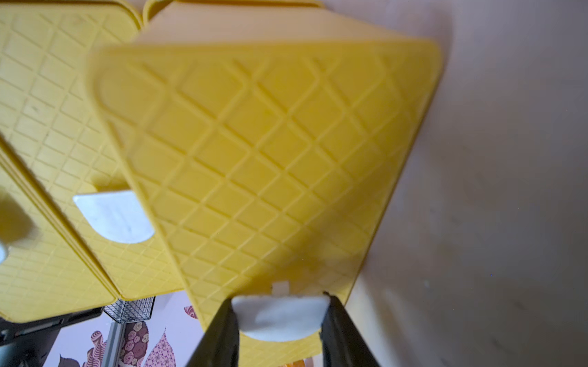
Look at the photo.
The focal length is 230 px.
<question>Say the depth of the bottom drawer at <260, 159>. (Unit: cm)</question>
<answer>5.6 centimetres</answer>
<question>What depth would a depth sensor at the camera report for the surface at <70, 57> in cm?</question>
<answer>8.2 centimetres</answer>
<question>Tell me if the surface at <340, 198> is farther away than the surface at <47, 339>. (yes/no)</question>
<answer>No</answer>
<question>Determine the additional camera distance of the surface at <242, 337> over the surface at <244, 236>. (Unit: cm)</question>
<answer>3.8 centimetres</answer>
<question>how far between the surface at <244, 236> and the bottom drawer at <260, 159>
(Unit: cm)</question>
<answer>2.5 centimetres</answer>
